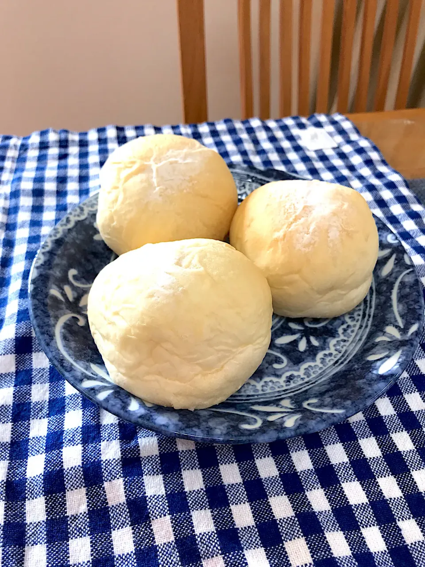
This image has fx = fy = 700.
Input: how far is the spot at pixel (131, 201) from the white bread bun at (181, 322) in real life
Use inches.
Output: 4.1 inches
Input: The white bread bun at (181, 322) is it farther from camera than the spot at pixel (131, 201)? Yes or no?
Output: no
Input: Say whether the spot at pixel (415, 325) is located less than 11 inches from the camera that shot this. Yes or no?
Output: no
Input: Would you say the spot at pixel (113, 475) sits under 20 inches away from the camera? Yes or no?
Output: yes
